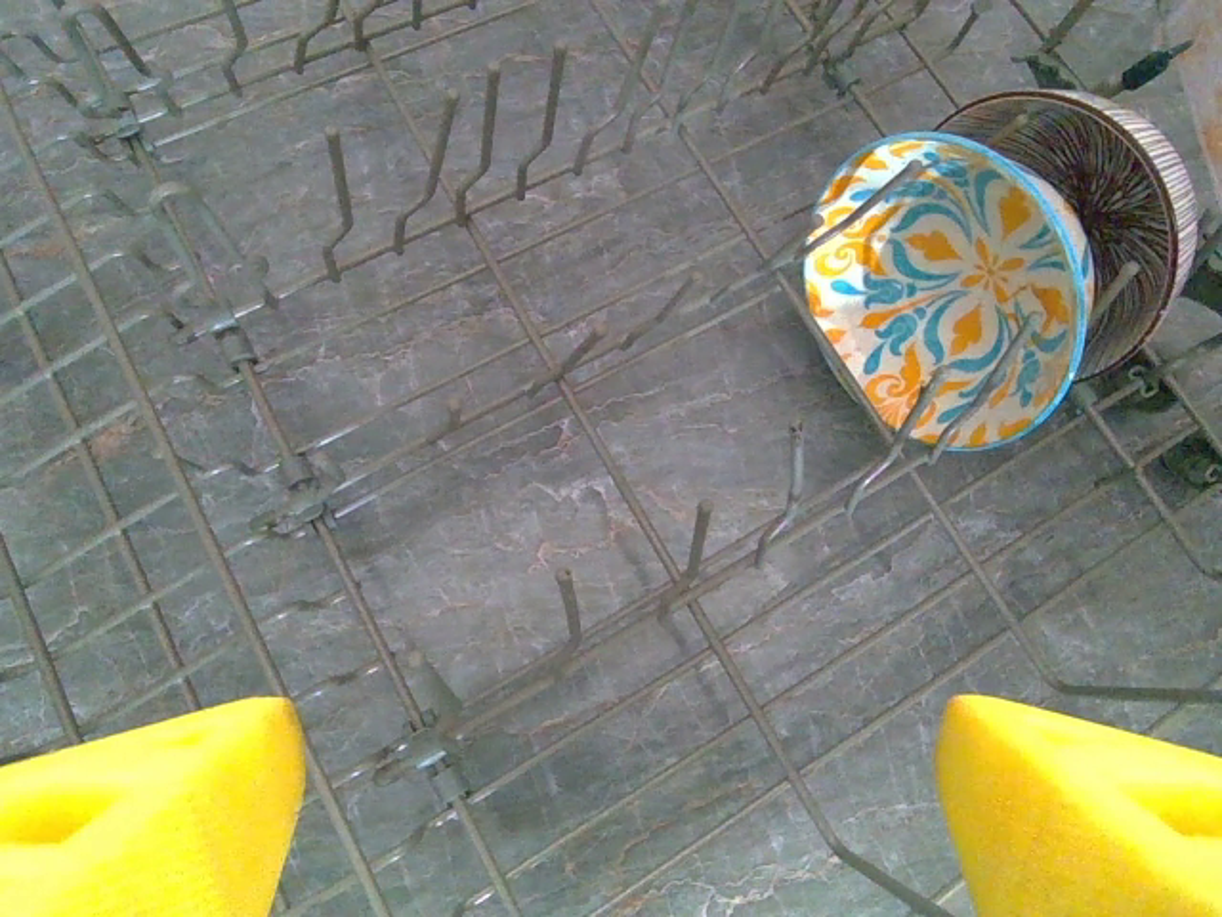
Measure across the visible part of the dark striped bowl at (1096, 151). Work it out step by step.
Real size ~ 9.3 cm
Edge pixels: (1028, 89), (1160, 320)
Size in pixels = sqrt((1160 - 1028)**2 + (320 - 89)**2) = 266 px
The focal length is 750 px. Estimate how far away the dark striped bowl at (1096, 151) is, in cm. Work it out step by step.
Distance = focal length * real size / size in pixels = 750 * 9.3 / 266 = 26.2 cm
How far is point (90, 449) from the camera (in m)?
0.29
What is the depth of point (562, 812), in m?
0.29
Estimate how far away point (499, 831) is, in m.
0.29
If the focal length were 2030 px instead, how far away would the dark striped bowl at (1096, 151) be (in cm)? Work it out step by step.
Distance = focal length * real size / size in pixels = 2030 * 9.3 / 266 = 71.0 cm
